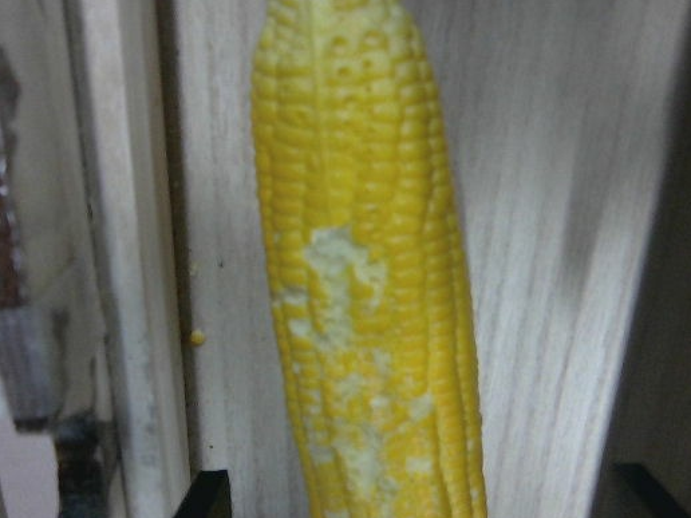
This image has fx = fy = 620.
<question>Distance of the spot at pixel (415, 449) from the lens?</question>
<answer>14.4 cm</answer>
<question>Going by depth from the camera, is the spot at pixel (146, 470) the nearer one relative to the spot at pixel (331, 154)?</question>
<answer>No</answer>
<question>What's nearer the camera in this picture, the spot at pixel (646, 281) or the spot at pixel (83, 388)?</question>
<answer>The spot at pixel (83, 388)</answer>
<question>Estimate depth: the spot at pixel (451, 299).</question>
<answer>13.9 cm</answer>
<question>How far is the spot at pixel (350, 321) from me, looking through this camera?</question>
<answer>13.1 cm</answer>
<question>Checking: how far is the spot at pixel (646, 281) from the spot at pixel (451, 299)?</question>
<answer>8.6 cm</answer>
